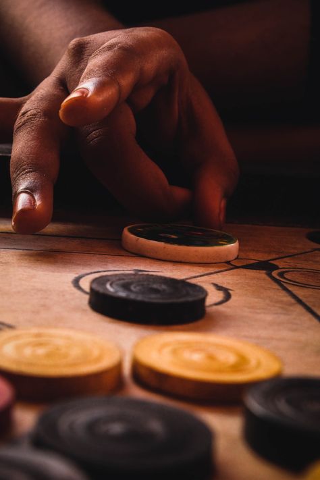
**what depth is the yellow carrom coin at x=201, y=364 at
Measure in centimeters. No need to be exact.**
Approximately 20 centimeters.

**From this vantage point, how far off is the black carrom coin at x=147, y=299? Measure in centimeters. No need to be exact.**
Approximately 22 centimeters.

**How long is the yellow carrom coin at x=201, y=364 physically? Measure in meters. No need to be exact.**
Approximately 0.03 meters.

